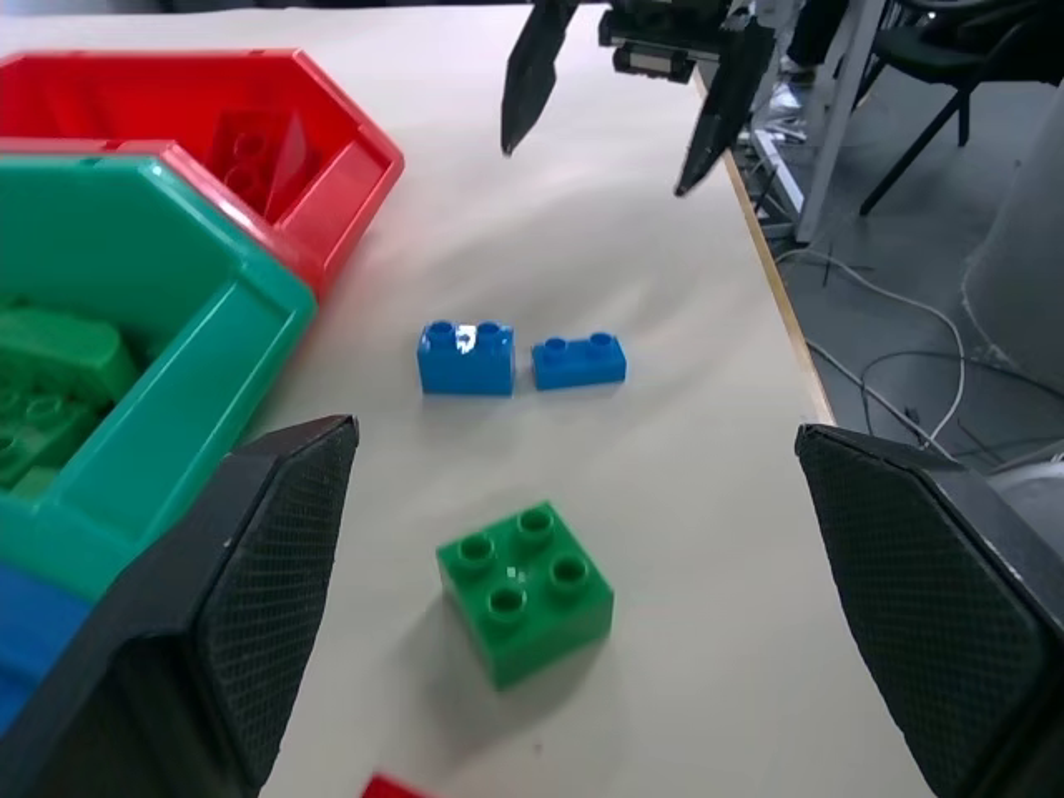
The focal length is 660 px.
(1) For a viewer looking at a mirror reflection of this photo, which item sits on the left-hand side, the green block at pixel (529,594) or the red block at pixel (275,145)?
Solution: The green block
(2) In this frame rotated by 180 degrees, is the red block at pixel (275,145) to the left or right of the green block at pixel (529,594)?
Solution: Right
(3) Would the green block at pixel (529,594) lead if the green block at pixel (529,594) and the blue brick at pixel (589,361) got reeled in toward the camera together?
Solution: Yes
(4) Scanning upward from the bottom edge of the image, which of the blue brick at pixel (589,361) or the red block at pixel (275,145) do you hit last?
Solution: The red block
